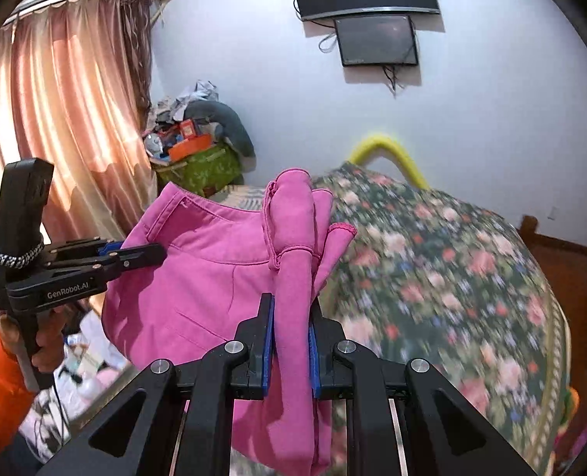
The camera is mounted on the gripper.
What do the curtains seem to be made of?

They seem to be made of a shiny, satin-like fabric.

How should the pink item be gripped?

Gently, by a fold of fabric

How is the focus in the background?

Slightly soft

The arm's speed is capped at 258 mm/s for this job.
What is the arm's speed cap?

The arm's speed is capped at 258 mm/s.

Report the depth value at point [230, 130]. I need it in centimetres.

134.4 centimeters from the camera.

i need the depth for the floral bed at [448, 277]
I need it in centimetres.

That's 37.7 centimeters.

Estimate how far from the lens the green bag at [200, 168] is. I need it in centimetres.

129.2 centimeters or so.

